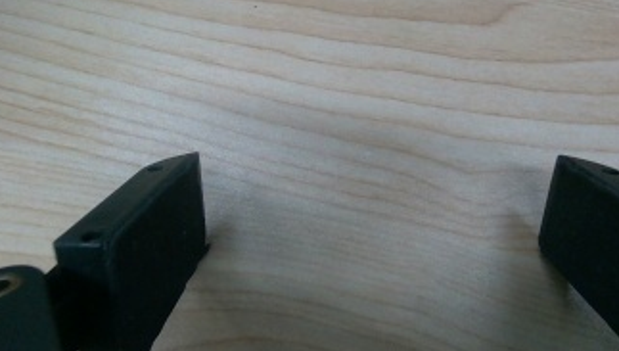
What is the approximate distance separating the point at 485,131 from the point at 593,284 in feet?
0.165

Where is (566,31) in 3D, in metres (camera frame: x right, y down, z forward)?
(0.081, -0.046, 0.126)

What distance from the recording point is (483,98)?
11.7 centimetres

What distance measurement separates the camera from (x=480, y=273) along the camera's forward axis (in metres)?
0.096

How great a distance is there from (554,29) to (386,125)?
6.6 cm

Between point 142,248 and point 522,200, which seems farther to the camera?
point 522,200

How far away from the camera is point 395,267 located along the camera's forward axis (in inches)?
3.85

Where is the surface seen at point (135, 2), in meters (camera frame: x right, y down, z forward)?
(-0.058, -0.058, 0.140)

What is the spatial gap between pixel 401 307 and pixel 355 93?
6.0 centimetres

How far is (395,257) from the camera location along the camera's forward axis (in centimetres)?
9.9

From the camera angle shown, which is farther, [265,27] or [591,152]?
[265,27]

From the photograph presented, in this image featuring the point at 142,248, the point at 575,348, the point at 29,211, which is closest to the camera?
the point at 142,248

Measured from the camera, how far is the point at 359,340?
0.092 metres

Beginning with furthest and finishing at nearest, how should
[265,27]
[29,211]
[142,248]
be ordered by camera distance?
[265,27]
[29,211]
[142,248]

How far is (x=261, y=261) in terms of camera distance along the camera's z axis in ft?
0.329

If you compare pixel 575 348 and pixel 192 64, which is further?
pixel 192 64

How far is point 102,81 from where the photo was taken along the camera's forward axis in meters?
0.126

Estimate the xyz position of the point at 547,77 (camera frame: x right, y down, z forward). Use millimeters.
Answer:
(70, -29, 118)

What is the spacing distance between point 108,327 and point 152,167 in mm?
31

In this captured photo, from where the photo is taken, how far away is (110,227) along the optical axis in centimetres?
6.3

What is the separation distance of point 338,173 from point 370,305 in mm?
34

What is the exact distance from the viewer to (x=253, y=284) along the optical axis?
0.098 m

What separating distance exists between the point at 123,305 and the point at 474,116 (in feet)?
0.316
